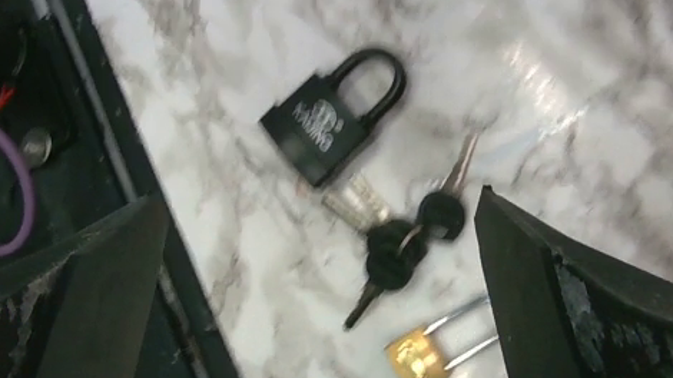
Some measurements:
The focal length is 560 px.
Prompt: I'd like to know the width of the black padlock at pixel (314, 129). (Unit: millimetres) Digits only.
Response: 50

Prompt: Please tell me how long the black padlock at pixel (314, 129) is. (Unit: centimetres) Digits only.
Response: 8.7

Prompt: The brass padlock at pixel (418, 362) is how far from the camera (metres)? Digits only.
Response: 0.305

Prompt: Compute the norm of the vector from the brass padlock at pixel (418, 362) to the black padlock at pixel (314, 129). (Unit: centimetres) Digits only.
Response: 14.1

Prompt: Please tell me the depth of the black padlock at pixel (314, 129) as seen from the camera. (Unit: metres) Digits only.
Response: 0.323

